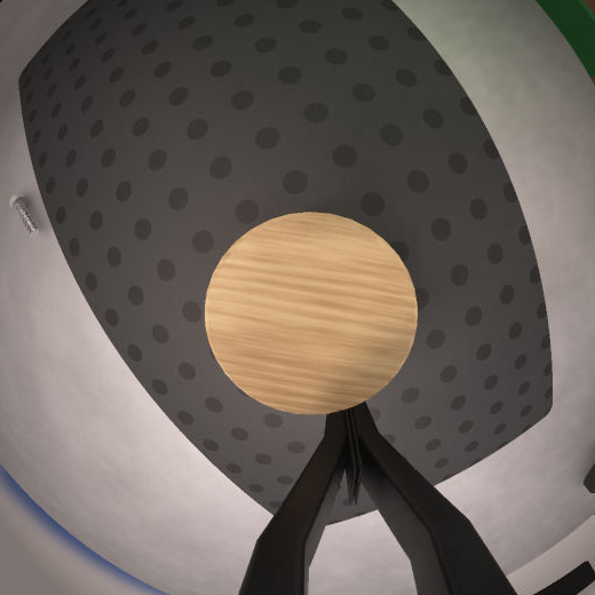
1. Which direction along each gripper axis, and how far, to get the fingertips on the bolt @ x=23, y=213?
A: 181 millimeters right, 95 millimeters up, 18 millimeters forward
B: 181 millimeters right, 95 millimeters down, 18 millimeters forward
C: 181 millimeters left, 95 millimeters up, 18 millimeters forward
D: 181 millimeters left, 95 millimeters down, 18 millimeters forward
C: 181 millimeters left, 95 millimeters up, 18 millimeters forward
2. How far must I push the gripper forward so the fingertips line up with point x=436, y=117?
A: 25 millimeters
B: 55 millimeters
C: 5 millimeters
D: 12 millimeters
A: 25 millimeters
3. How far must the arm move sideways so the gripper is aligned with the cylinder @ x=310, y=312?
12 millimeters left
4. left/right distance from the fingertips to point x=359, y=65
7 millimeters right
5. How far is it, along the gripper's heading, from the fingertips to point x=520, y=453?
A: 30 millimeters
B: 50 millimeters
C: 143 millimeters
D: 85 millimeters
A: 30 millimeters
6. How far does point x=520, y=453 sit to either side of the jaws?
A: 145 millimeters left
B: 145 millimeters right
B: 145 millimeters right
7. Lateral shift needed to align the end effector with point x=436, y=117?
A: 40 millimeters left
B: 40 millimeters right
B: 40 millimeters right
